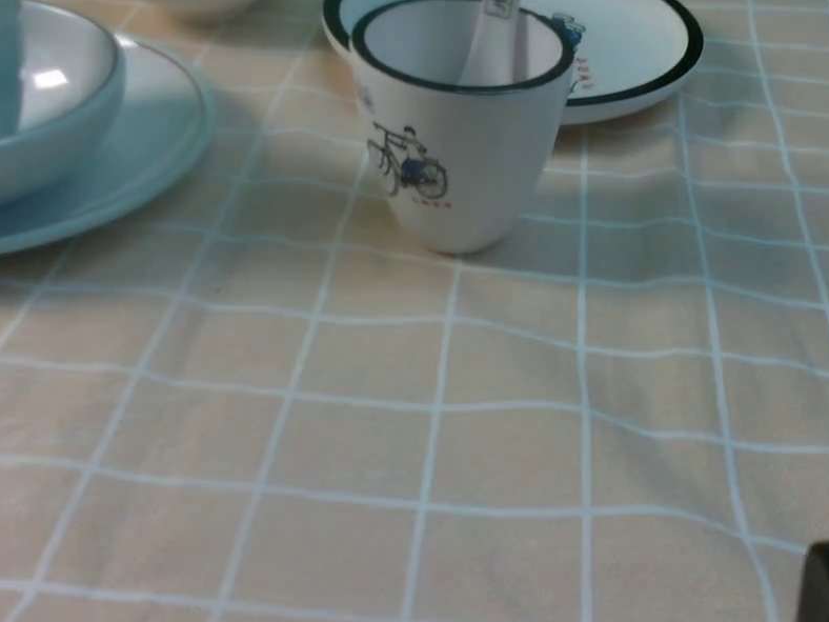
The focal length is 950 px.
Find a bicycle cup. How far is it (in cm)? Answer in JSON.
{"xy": [459, 137], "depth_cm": 31.6}
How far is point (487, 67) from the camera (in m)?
0.36
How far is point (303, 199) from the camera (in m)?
0.39
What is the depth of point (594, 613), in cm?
25.5
